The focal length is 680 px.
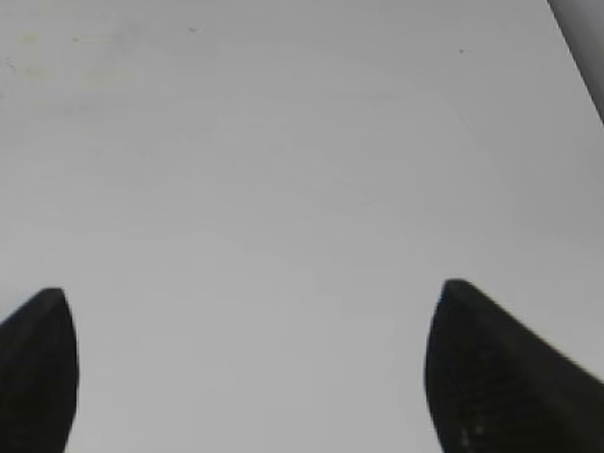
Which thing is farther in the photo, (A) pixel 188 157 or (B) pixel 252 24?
(B) pixel 252 24

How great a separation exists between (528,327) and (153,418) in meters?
0.20

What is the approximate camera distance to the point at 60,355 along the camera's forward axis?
108mm

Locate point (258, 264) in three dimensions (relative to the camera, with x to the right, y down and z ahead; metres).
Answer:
(-0.023, 0.021, 0.367)

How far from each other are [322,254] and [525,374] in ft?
0.94

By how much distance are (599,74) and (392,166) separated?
20.8 cm

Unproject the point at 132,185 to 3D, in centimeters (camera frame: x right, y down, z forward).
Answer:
(-9.8, -2.4, 38.7)

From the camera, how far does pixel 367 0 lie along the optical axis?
20.35 inches

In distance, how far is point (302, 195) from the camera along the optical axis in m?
0.40

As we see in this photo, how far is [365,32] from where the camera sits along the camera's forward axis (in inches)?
19.45

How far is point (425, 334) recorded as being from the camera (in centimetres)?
35.6

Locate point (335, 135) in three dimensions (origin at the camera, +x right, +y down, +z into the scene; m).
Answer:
(0.021, -0.058, 0.430)

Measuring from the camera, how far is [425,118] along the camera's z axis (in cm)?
44.9

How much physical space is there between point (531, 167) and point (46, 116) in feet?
0.99

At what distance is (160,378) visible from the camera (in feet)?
1.06

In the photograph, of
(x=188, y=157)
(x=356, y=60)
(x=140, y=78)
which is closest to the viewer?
(x=188, y=157)

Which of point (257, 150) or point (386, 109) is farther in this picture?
point (386, 109)

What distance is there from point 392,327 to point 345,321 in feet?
0.08

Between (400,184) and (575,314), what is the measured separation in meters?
0.12

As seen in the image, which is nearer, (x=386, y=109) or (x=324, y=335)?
(x=324, y=335)

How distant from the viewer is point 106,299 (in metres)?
0.34

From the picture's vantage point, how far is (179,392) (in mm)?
320

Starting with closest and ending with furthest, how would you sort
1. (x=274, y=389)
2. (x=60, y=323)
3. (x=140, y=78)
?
1. (x=60, y=323)
2. (x=274, y=389)
3. (x=140, y=78)
